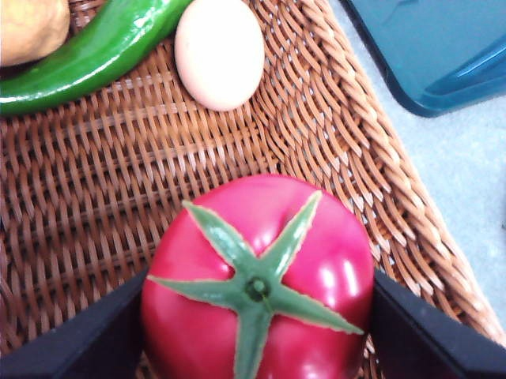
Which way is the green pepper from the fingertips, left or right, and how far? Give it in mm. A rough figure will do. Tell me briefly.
Should be 80 mm to the left.
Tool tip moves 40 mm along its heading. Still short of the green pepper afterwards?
Yes
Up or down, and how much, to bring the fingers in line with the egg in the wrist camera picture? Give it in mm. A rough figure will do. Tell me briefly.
A correction of 73 mm up.
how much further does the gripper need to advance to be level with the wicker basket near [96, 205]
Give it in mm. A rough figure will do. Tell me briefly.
Roughly 52 mm.
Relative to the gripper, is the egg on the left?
Yes
